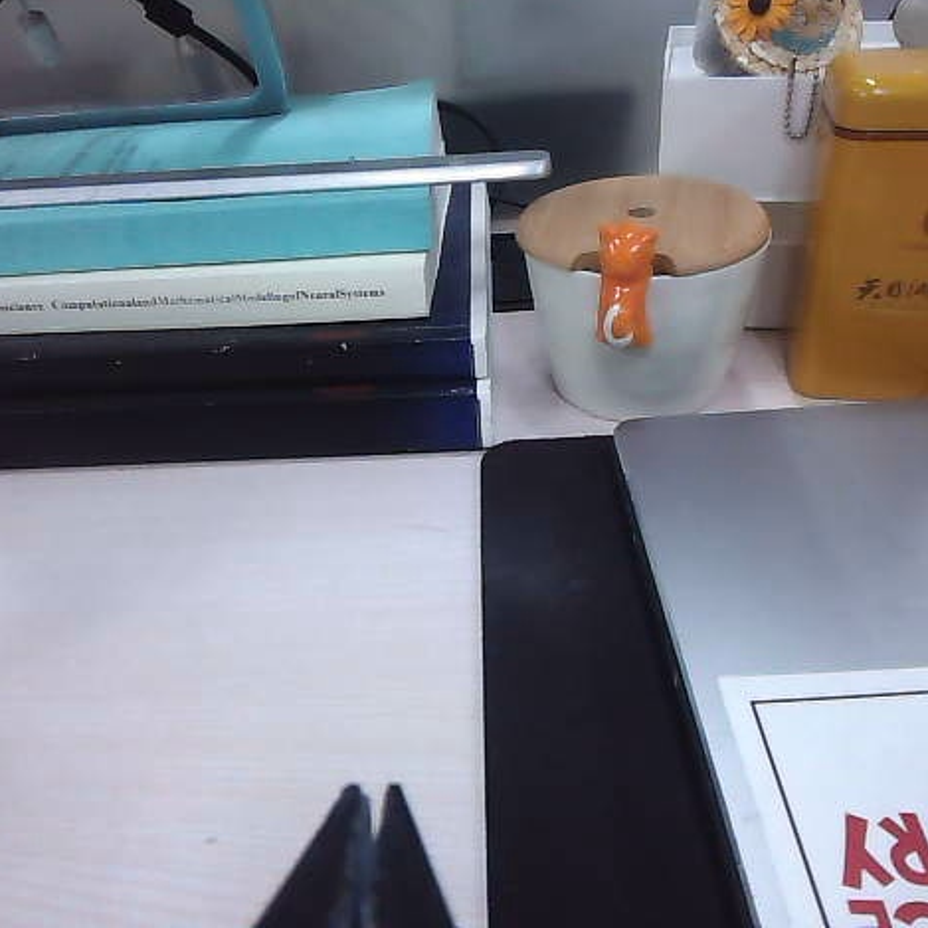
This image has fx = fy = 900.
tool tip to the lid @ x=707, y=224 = 32 cm
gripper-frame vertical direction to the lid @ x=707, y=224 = down
